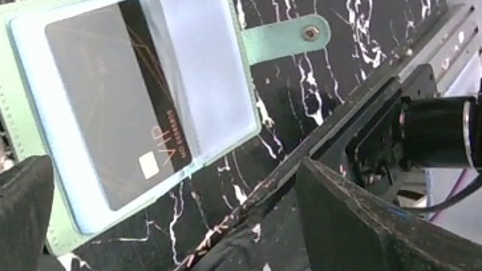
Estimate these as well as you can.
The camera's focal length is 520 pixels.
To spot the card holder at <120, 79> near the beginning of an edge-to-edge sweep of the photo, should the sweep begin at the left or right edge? Left.
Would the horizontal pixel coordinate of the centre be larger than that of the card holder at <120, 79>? Yes.
